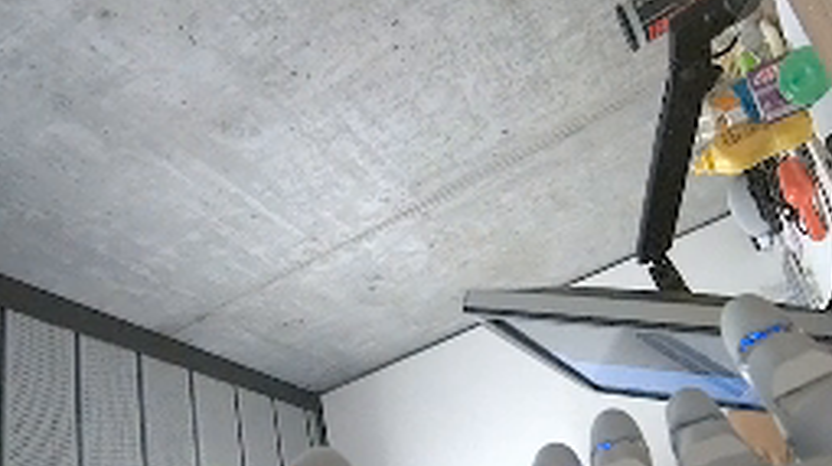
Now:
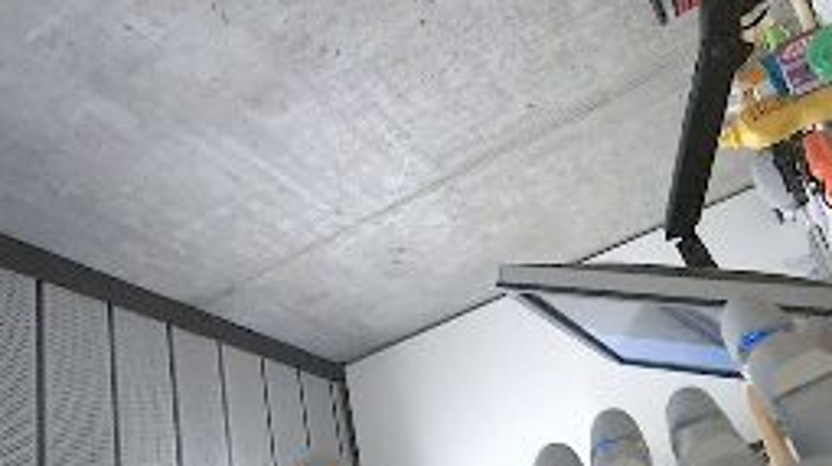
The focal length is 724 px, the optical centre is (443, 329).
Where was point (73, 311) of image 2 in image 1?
[39, 340]
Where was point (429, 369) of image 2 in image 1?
[405, 399]
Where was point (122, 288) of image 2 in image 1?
[89, 316]
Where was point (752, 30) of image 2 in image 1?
[723, 57]
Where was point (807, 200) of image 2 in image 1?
[781, 226]
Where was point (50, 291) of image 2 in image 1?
[15, 320]
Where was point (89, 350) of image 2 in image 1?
[54, 380]
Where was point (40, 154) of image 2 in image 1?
[3, 178]
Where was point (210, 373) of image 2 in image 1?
[181, 403]
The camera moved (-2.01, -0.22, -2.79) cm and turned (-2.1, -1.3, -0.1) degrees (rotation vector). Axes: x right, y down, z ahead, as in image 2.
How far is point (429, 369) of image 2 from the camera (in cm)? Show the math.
In image 1: (405, 399)
Lens distortion: small
Corrected for the turn = (405, 399) rotated by (2.1, 1.3, 0.1) degrees = (421, 372)
Shift in x = 421 − 429 = -8 px, too small to triangulate
Estimated depth ≈ 266.5 cm
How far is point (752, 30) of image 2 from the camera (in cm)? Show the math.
In image 1: (723, 57)
Lens distortion: small, but non-square pixels can throw off triangulation
Estimated depth ≈ 138.4 cm
